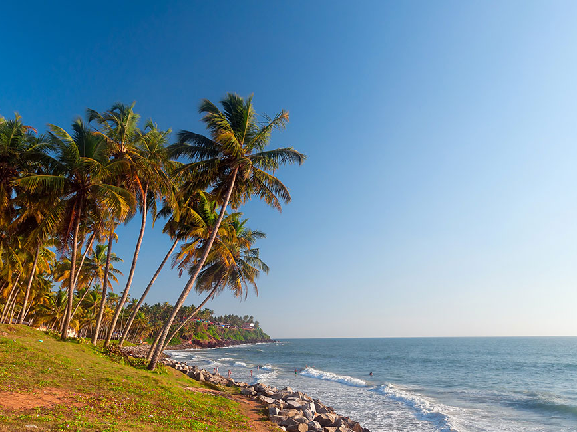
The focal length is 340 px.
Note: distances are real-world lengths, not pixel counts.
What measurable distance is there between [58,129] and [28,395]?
519 inches

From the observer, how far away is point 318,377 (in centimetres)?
4071

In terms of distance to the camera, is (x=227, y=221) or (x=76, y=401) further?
(x=227, y=221)

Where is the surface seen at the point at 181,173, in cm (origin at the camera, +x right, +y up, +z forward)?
(-583, 232, 1876)

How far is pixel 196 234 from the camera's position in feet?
69.4

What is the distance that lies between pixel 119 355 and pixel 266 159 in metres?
12.9

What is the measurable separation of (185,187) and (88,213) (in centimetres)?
534

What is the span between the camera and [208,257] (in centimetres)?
2225

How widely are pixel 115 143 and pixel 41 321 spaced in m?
42.5

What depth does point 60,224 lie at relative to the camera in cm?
1791

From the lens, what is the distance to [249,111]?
60.4ft

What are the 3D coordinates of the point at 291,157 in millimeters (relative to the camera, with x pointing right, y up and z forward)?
(199, 3144, 18021)

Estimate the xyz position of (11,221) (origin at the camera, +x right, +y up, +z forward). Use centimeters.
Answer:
(-1663, -33, 2108)

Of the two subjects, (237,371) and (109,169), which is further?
(237,371)

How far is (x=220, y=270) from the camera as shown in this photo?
23859mm

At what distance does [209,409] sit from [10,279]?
26042mm

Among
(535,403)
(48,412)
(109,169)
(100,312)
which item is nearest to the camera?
(48,412)

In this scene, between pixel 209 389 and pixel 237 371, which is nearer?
pixel 209 389

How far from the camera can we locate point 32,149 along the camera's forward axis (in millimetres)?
17771

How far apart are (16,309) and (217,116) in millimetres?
42186

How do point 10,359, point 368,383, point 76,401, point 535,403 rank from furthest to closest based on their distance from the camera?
point 368,383 > point 535,403 > point 10,359 > point 76,401

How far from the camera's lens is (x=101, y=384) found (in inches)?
430

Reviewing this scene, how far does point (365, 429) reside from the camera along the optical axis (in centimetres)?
1472
